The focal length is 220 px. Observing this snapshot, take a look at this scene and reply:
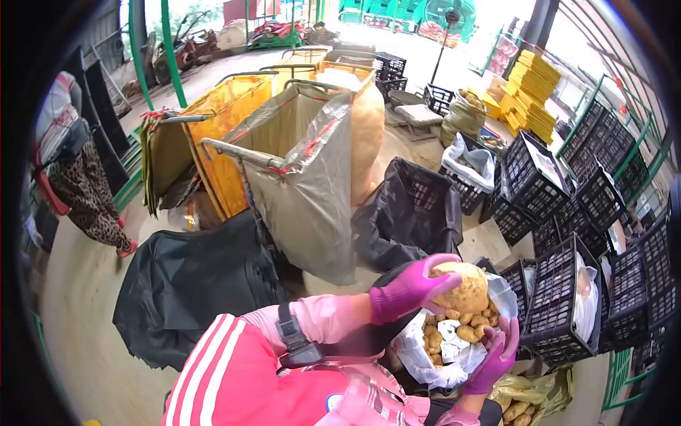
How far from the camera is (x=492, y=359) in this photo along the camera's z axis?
0.265m

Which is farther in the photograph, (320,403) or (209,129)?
(209,129)

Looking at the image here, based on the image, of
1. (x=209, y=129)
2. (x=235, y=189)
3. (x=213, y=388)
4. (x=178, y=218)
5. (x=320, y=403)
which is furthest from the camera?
(x=178, y=218)

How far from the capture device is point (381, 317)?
0.991ft

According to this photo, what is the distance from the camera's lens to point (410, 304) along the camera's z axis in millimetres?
281

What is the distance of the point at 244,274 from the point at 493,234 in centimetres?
133.2

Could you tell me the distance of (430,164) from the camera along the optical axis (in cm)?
148.0

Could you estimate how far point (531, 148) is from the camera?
90.5cm

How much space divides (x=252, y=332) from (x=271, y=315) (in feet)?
0.146

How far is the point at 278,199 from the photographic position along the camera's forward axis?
421mm

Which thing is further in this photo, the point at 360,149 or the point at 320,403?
the point at 360,149

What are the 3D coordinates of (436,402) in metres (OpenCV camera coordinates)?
(0.229, 0.456, 0.408)

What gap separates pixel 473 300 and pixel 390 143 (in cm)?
145.8

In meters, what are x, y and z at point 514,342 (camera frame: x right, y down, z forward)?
(0.299, 0.206, 0.274)

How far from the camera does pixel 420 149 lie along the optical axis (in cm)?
161.4

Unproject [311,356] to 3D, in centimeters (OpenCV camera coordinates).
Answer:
(-5.8, 19.0, 28.4)

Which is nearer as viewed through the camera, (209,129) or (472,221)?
(209,129)

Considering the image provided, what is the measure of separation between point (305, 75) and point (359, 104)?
2.013ft

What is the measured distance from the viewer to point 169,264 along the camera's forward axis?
611 millimetres

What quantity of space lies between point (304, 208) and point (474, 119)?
1515 millimetres

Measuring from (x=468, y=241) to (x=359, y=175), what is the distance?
0.789m

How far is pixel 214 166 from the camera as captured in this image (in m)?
0.548

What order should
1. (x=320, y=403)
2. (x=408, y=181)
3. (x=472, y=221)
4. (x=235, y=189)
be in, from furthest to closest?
(x=472, y=221), (x=408, y=181), (x=235, y=189), (x=320, y=403)
